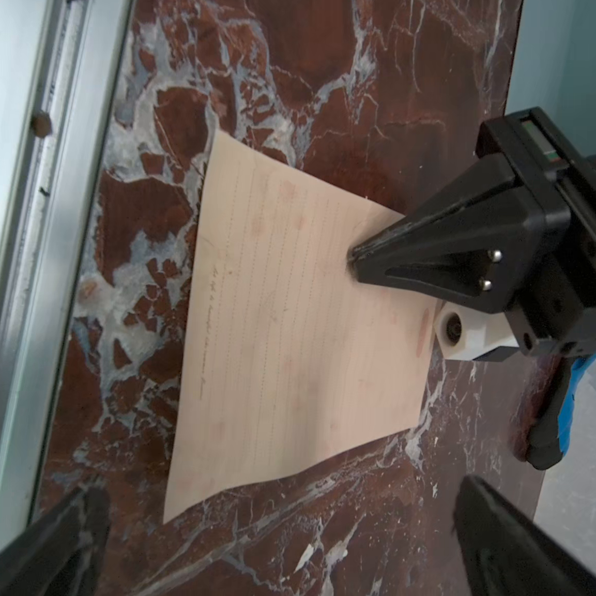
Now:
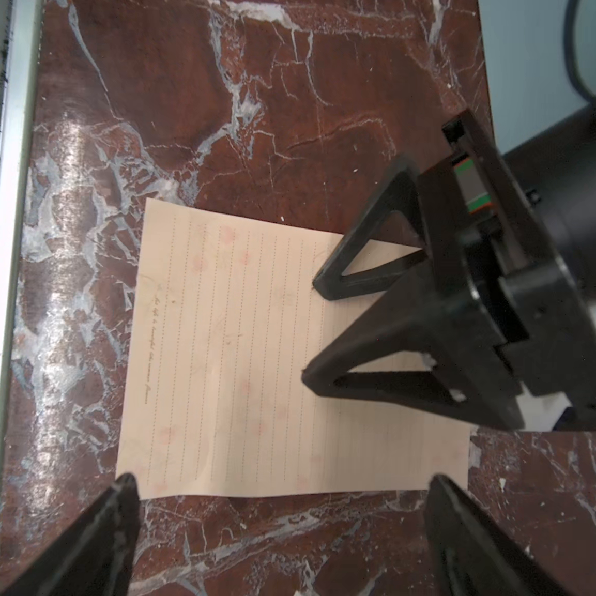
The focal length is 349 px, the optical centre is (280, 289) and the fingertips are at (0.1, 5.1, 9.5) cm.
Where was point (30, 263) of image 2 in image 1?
[116, 181]
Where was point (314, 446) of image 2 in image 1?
[334, 415]
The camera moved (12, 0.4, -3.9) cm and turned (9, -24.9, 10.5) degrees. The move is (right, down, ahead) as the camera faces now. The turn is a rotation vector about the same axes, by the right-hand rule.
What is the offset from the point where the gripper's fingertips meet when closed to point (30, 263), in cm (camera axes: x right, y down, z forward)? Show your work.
Same point in image 1: (116, 181)
Lens distortion: small
With the camera's turn undone = (116, 181) rotated by (-9, 24.9, -10.5) degrees = (270, 261)
Parallax in x = 270 - 30 = 240 px
Pixels from centre = 270 - 280 = -10 px
Depth = (focal length × move right - pixels from centre × move ahead) / parallax = (349 × 12 - (-10) × (-3.9)) / 240 = (4188 - 39) / 240 = 4149 / 240 = 17.3 cm
Right of the camera = (x - centre x) × depth / focal length = (30 - 280) × 17.3 / 349 = -12.4 cm
Down from the camera = (y - centre y) × depth / focal length = (263 - 289) × 17.3 / 349 = -1.3 cm
From the fingertips = (right, down, depth) - fingertips = (-12.4, -1.3, 17.3) - (0.1, 5.1, 9.5) = (-12.5, -6.4, 7.8) cm
Is that point where the fingertips would close? no
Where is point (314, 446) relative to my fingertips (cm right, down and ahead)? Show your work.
Same point in image 1: (334, 415)
Lens distortion: small
With the camera's turn undone = (334, 415) rotated by (-9, 24.9, -10.5) degrees = (563, 485)
Parallax in x = 563 - 314 = 249 px
Pixels from centre = 563 - 280 = 283 px
Depth = (focal length × move right - pixels from centre × move ahead) / parallax = (349 × 12 - 283 × (-3.9)) / 249 = (4188 - (-1103.7)) / 249 = 5291.7 / 249 = 21.3 cm
Right of the camera ≈ 2.0 cm
Down from the camera ≈ 8.9 cm
From the fingertips = (right, down, depth) - fingertips = (2.0, 8.9, 21.3) - (0.1, 5.1, 9.5) = (1.9, 3.8, 11.8) cm
Is that point where the fingertips would close? no
